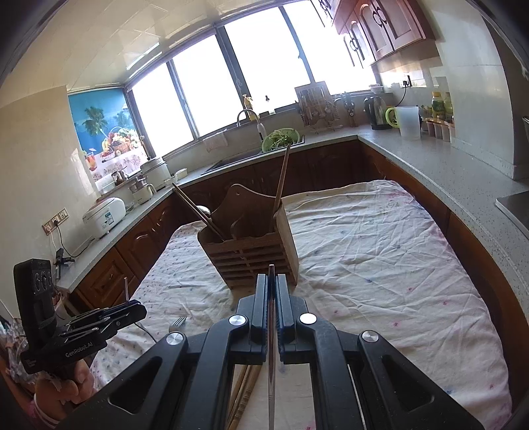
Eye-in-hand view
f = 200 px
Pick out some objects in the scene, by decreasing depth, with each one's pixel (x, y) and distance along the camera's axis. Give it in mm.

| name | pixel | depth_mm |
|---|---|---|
| white rice cooker | [155, 171] | 1651 |
| silver faucet | [261, 129] | 1557 |
| yellow-capped bottle | [248, 101] | 1551 |
| green vegetable basket | [280, 138] | 1457 |
| white rice cooker | [99, 220] | 1016 |
| black electric kettle | [375, 107] | 998 |
| clear plastic pitcher | [406, 119] | 689 |
| brown wooden utensil holder | [244, 215] | 361 |
| silver fork | [180, 321] | 351 |
| wooden chopstick | [236, 390] | 209 |
| wooden chopstick | [238, 395] | 201 |

